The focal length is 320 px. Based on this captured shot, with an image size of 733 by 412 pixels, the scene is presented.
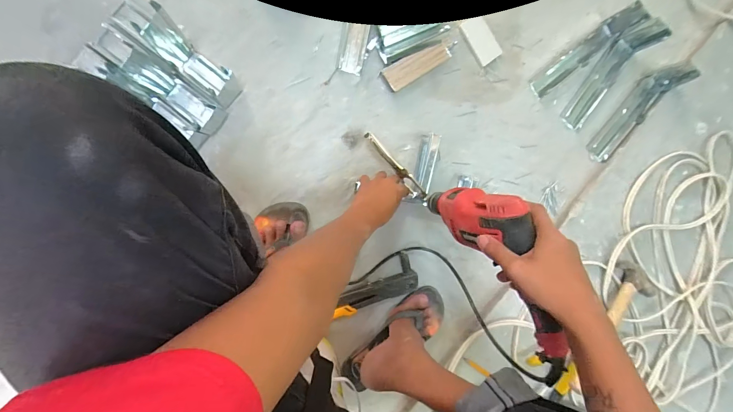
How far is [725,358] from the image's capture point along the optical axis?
0.811 m

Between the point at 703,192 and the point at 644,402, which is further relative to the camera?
the point at 703,192

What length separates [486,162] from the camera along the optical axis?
2.318 ft

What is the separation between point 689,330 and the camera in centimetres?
76.6

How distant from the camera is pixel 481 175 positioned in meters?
0.708

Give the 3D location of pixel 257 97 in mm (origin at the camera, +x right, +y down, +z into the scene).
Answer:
(-204, -204, 606)

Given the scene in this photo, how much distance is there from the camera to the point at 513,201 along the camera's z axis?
37.5 centimetres

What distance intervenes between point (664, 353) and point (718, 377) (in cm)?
21.4

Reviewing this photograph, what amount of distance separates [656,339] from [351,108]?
0.884m

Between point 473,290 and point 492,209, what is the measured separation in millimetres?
354

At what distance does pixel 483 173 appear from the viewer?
708mm

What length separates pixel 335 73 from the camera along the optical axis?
62.5 centimetres

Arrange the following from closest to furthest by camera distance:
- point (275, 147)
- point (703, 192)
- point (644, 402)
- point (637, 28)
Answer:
point (644, 402) → point (275, 147) → point (637, 28) → point (703, 192)

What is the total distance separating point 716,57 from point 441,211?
2.634 ft

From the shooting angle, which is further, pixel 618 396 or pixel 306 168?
pixel 306 168

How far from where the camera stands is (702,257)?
0.770 meters

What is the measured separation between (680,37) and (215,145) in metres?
1.042

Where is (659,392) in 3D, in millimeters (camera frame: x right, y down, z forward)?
(690, 441, 762)

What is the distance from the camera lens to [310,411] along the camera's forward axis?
1.034 feet

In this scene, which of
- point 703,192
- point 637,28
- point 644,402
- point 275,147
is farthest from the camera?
point 703,192

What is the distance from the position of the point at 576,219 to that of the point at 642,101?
31.4 cm

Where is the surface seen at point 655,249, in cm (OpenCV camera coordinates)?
(67.1, 10.2, 75.1)

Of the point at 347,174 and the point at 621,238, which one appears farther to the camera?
the point at 621,238
